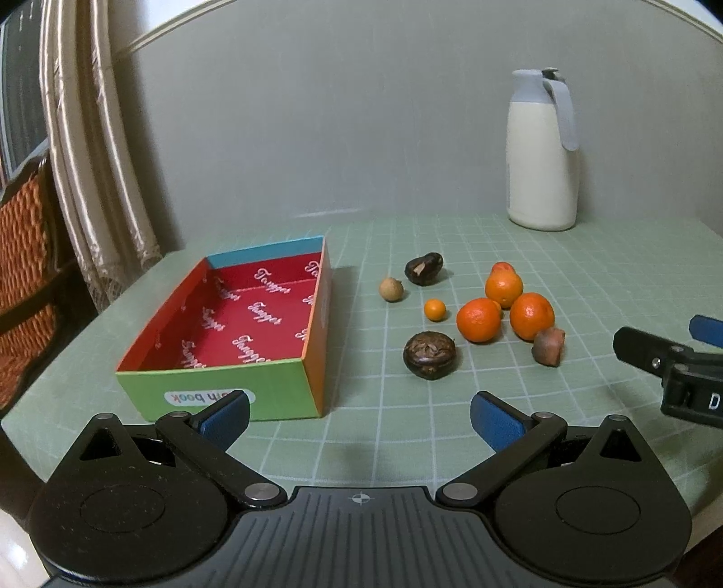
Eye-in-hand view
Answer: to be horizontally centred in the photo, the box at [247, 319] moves right.
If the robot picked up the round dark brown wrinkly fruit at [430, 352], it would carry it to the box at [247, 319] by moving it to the left in the frame.
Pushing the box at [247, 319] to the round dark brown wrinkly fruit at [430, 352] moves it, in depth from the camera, closer
